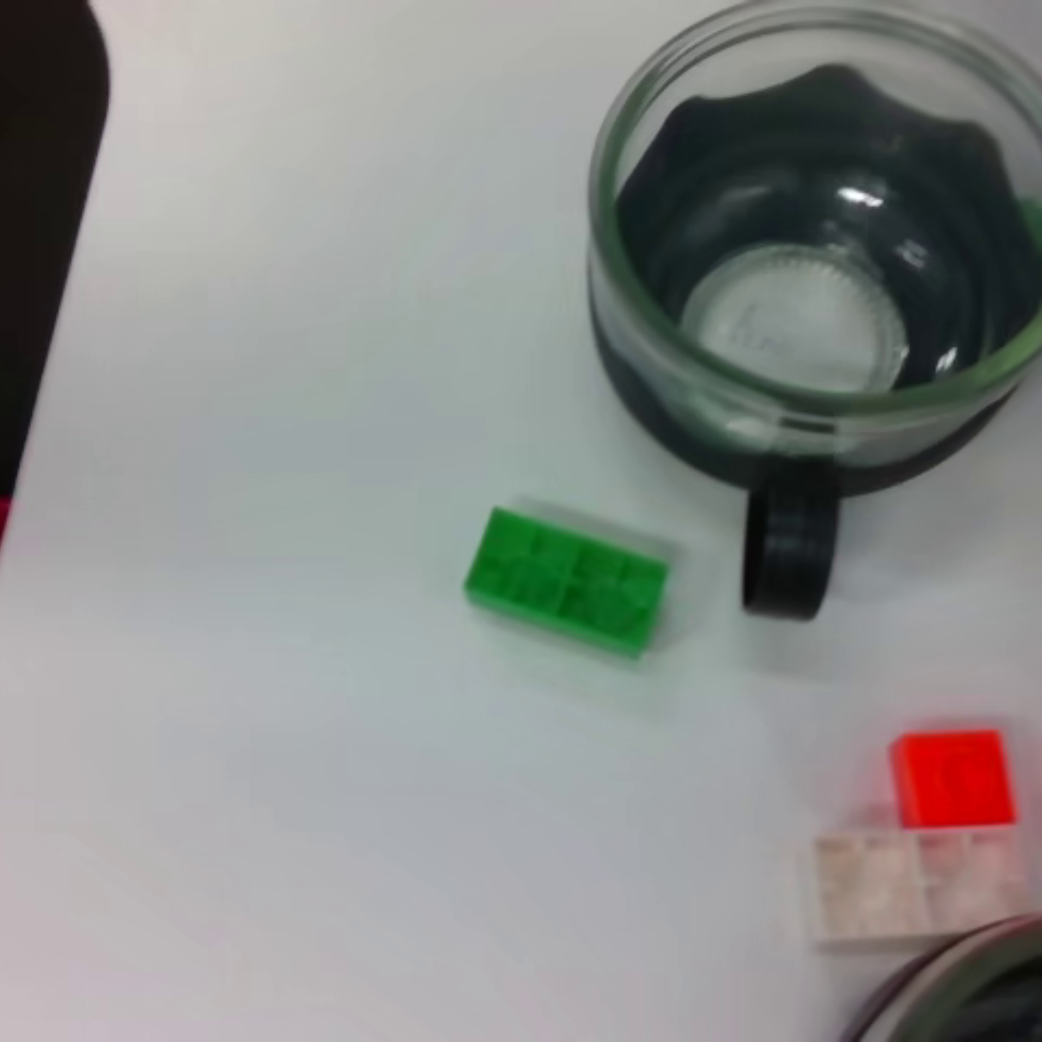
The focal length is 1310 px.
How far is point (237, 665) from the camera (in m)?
0.233
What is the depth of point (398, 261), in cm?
25.7
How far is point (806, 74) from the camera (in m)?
0.230
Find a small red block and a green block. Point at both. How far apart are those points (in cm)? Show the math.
Small red block: at (951, 776), depth ≈ 20.9 cm
Green block: at (572, 580), depth ≈ 22.4 cm
Offset across the image ≈ 6.6 cm
Depth offset = 22.4 − 20.9 = 1.5 cm
Straight-line distance = √(offset across the image² + depth offset²) = √(6.6² + 1.5²) = 6.8 cm
